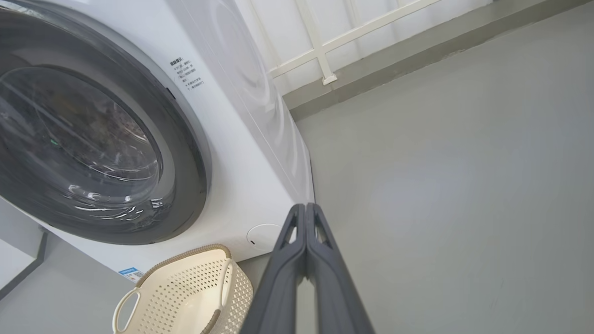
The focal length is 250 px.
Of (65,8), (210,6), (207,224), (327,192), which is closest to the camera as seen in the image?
(65,8)

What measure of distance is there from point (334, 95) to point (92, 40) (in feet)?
3.115

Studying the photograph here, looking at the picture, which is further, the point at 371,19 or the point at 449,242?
the point at 371,19

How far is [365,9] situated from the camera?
1.058m

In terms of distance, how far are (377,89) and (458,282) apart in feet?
3.080

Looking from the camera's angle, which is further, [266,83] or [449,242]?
[266,83]

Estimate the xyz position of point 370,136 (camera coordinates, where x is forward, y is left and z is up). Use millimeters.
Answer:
(880, -267, 110)

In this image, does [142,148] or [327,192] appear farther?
[327,192]

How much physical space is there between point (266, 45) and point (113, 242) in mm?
944

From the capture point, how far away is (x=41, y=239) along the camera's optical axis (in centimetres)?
138.6

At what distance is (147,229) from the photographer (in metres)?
0.511

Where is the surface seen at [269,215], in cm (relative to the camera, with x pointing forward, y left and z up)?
(55.1, 5.9, -10.9)

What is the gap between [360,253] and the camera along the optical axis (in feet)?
1.751

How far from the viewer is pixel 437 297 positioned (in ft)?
1.315

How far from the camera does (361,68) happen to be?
46.21 inches

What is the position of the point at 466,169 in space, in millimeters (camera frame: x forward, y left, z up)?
(581, -409, -7)

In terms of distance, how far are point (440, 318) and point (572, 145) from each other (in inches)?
18.75

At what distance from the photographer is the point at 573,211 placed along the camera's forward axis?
0.400 meters

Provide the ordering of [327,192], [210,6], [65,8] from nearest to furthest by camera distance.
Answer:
1. [65,8]
2. [210,6]
3. [327,192]

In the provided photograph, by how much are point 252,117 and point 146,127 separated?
0.177 metres

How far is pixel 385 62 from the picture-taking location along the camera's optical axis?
1.111 metres

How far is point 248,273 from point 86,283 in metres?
0.813

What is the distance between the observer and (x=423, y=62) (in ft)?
3.521
